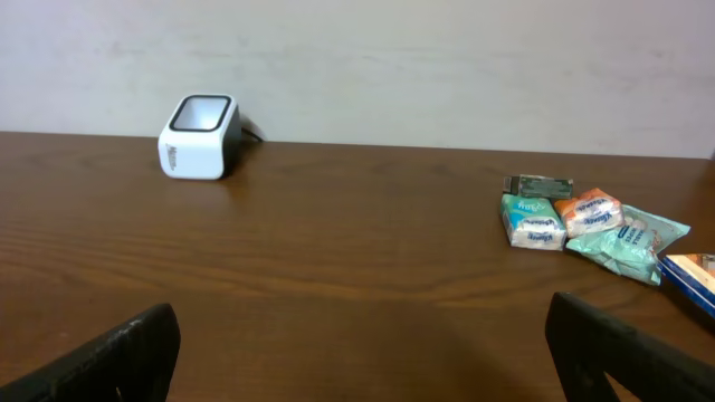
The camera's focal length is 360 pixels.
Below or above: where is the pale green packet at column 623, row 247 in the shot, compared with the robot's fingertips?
above

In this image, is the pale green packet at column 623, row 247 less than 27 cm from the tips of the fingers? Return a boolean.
false

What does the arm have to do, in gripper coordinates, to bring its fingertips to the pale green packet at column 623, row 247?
right by 26.0 cm; down by 11.5 cm; forward by 22.7 cm

